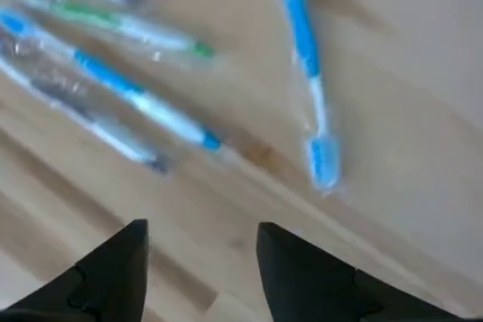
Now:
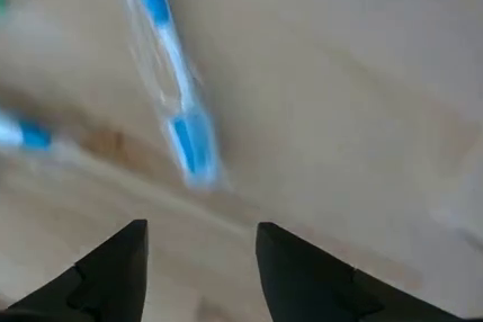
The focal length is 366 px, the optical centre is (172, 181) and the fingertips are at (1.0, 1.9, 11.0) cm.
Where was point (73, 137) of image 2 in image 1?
[236, 146]
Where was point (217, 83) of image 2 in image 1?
[348, 120]
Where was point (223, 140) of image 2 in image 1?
[345, 160]
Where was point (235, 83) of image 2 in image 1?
[361, 121]
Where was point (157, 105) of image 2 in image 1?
[301, 130]
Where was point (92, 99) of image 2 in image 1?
[254, 122]
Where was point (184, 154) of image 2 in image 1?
[314, 166]
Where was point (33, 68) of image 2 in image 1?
[220, 97]
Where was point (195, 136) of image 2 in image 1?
[325, 154]
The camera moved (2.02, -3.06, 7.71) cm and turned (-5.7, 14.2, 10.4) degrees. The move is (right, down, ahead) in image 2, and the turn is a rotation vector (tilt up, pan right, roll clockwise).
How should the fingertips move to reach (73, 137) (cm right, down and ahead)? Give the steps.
Same point in image 1: (236, 146)
Lens distortion: small
Without the rotation = (236, 146) rotated by (5.7, -14.2, -10.4) degrees = (135, 106)
Parallax in x = 135 - 73 = 62 px
Pixels from centre = 135 - 172 = -37 px
Depth = (focal length * move right - pixels from centre * move ahead) / parallax = (366 * 2.02 - (-37) * 7.71) / 62 = (739.32 - (-285.27)) / 62 = 1024.59 / 62 = 16.5 cm
Right of the camera = (x - centre x) * depth / focal length = (73 - 172) * 16.5 / 366 = -4.5 cm
Down from the camera = (y - centre y) * depth / focal length = (137 - 181) * 16.5 / 366 = -2.0 cm
From the fingertips = (right, down, depth) - fingertips = (-4.5, -2.0, 16.5) - (1.0, 1.9, 11.0) = (-5.5, -3.9, 5.5) cm
Would the fingertips close on that exact spot? no
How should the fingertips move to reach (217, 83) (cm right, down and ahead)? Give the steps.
Same point in image 1: (348, 120)
Lens distortion: small
Without the rotation = (348, 120) rotated by (5.7, -14.2, -10.4) degrees = (234, 67)
Parallax in x = 234 - 217 = 17 px
Pixels from centre = 234 - 172 = 62 px
Depth = (focal length * move right - pixels from centre * move ahead) / parallax = (366 * 2.02 - 62 * 7.71) / 17 = (739.32 - 478.02) / 17 = 261.3 / 17 = 15.4 cm
Right of the camera = (x - centre x) * depth / focal length = (217 - 172) * 15.4 / 366 = 1.9 cm
Down from the camera = (y - centre y) * depth / focal length = (83 - 181) * 15.4 / 366 = -4.1 cm
From the fingertips = (right, down, depth) - fingertips = (1.9, -4.1, 15.4) - (1.0, 1.9, 11.0) = (0.9, -6.0, 4.4) cm
Would the fingertips close on that exact spot? no
